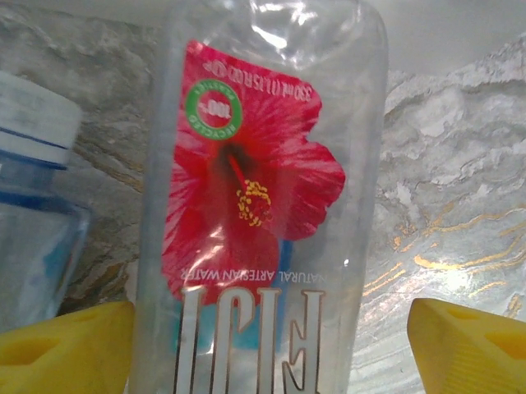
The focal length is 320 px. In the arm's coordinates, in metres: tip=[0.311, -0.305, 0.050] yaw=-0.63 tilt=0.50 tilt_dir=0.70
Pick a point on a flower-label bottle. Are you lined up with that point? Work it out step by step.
Flower-label bottle: pixel (256, 189)
Where the gripper would land: (271, 318)
Gap right in the image: about -0.006 m
Gap up in the image: about 0.037 m
Image right, in the arm's axes = (cos(yaw), sin(yaw)) = (cos(-0.63), sin(-0.63)) = (0.808, -0.589)
Image up, in the arm's axes = (-sin(yaw), cos(yaw)) = (0.589, 0.808)
Move = gap right * image right + gap up * image up = -0.006 * (0.808, -0.589) + 0.037 * (0.589, 0.808) = (0.017, 0.033) m
Target = tip + move = (0.311, -0.305) + (0.017, 0.033) = (0.328, -0.272) m
Length of the move = sqrt(0.017^2 + 0.033^2) = 0.037 m
Lined up (within 0.02 m)? 0.037 >= 0.02, so no
